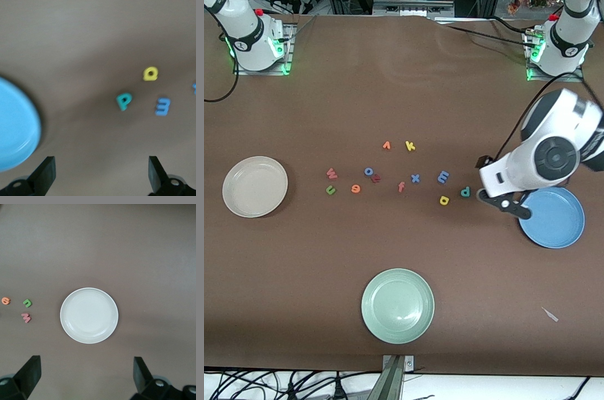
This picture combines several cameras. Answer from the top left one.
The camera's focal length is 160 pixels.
how much left or right till im lined up with the blue plate at pixel [5, 127]
Measure in mm. No need to be exact. Return JSON. Count right as positive.
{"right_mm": -193}

Robot, how far forward along the tool axis is the blue plate at pixel [5, 127] from your fingertips in mm? No need to be exact. Return JSON.
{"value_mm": 133}

